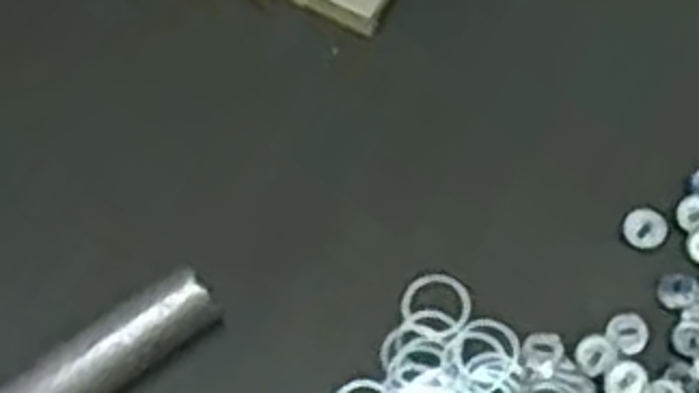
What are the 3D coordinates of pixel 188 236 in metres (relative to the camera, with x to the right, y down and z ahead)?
(-0.057, 0.014, 0.482)

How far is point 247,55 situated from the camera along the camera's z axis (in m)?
0.515

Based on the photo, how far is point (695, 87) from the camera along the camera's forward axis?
0.502 m

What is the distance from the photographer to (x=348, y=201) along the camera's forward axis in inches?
19.35

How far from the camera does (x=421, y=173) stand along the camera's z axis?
49.6 centimetres

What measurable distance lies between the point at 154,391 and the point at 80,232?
6.5 centimetres

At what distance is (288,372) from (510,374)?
7.7cm

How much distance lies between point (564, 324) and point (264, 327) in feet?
0.346

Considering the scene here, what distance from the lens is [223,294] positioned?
0.475 meters

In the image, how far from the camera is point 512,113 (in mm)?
503

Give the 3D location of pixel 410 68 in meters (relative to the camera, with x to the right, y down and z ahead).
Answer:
(0.024, -0.049, 0.513)

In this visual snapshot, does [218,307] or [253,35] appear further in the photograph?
[253,35]

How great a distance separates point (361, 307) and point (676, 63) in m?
0.154

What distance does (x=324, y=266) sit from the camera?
1.581 ft

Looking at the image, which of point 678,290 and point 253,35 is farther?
point 253,35

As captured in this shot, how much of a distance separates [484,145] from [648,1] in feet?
0.294

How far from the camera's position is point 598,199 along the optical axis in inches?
19.08

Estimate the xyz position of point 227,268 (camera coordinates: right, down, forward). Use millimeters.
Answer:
(-43, 26, 479)

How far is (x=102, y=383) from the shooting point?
455 mm

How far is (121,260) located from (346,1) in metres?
0.132
